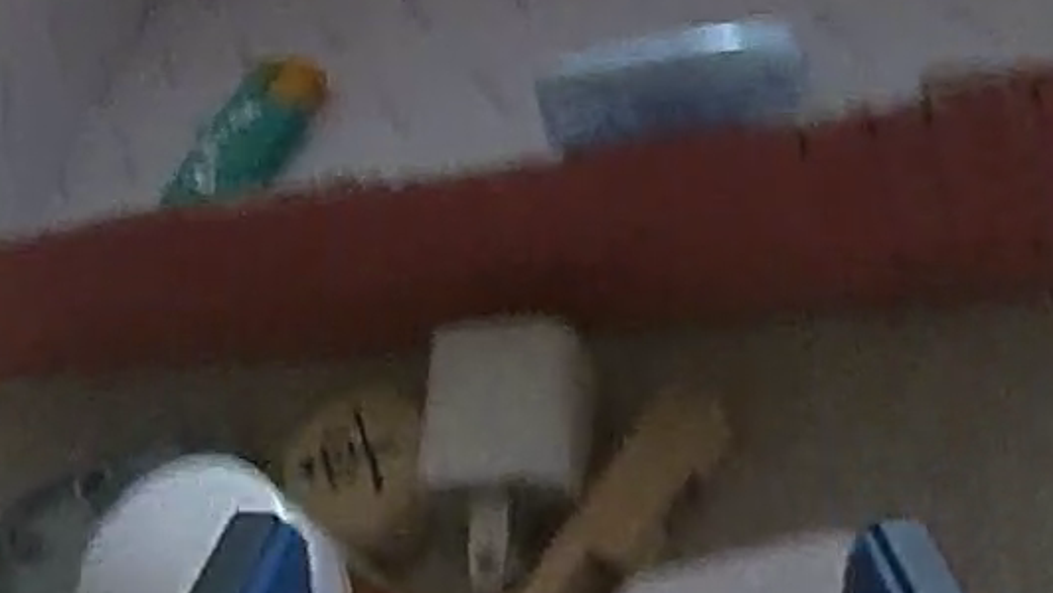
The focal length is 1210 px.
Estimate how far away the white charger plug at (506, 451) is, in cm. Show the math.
True size ≈ 4.4 cm
Endpoints: (506, 319), (506, 588)
Size in the image = 588 − 319 = 269 px
Depth = focal length × true size ÷ size in the image = 1210 × 4.4 ÷ 269 = 19.8 cm
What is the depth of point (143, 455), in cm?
23.7
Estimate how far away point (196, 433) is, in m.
0.237
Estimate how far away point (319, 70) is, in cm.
28.9
